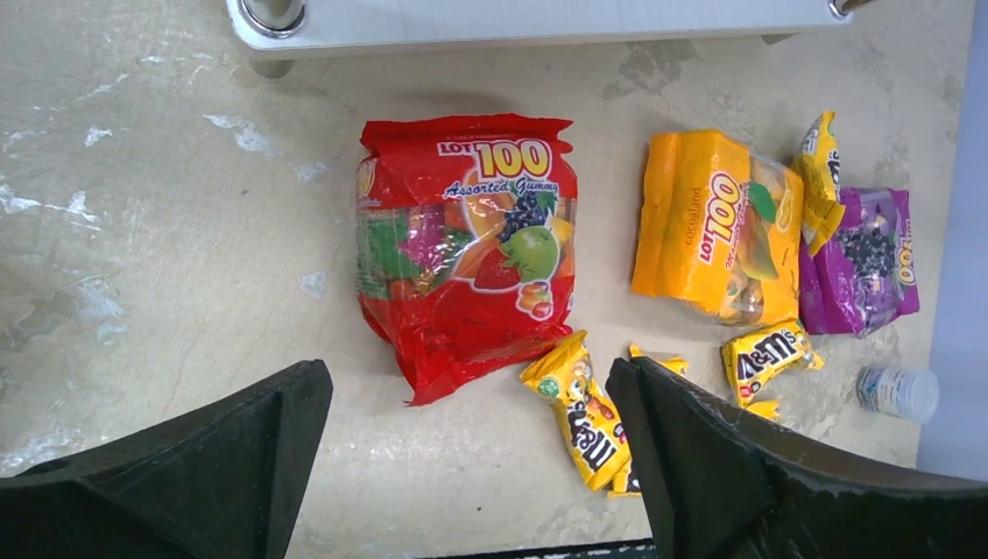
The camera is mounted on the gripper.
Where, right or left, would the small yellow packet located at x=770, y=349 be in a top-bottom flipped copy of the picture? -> Right.
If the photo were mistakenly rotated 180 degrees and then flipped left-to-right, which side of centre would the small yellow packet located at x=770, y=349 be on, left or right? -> Right.
